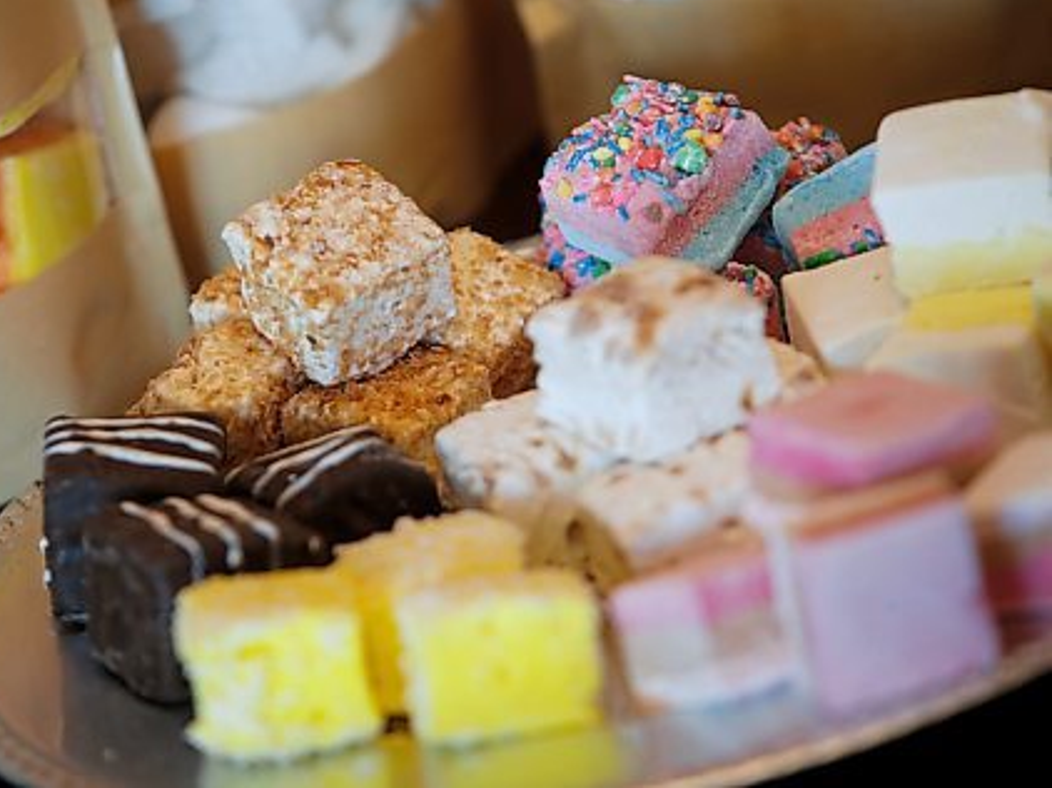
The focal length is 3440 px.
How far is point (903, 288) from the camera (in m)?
0.549
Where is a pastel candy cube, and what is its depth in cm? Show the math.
Pixel: (868, 432)
Edge pixels: (754, 447), (993, 417)
Span in pixels = sqrt((993 - 754)^2 + (447 - 417)^2) = 241 px
True span ≈ 3.5 cm
Distance from the camera = focal length * true span / span in pixels = 3440 * 3.5 / 241 = 50.0 cm
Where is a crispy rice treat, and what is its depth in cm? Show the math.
Pixel: (342, 273)
Edge pixels: (243, 215), (439, 330)
Span in pixels = sqrt((439 - 243)^2 + (330 - 215)^2) = 227 px
True span ≈ 3.8 cm
Distance from the camera = focal length * true span / span in pixels = 3440 * 3.8 / 227 = 57.6 cm
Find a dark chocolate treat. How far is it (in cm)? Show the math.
Pixel: (168, 567)
Edge pixels: (88, 634), (267, 509)
Span in pixels = sqrt((267 - 88)^2 + (634 - 509)^2) = 218 px
True span ≈ 3.3 cm
Distance from the camera = focal length * true span / span in pixels = 3440 * 3.3 / 218 = 52.1 cm
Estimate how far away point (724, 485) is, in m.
0.515
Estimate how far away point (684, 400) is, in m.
0.525
